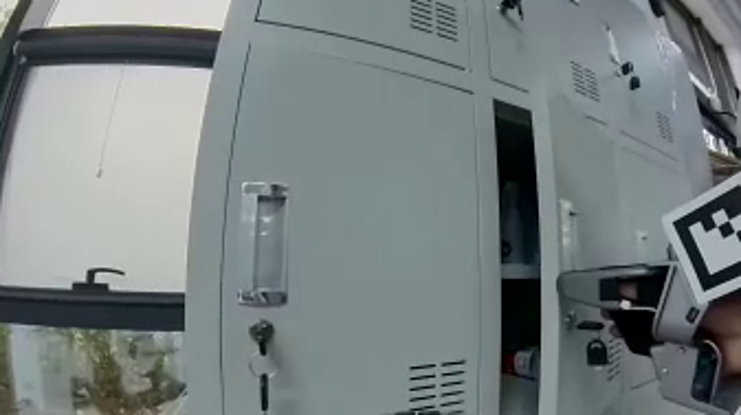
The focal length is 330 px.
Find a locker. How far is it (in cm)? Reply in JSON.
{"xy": [368, 152], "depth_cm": 32.4}
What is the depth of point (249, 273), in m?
0.269
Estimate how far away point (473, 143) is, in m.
0.380
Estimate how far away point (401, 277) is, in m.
0.327
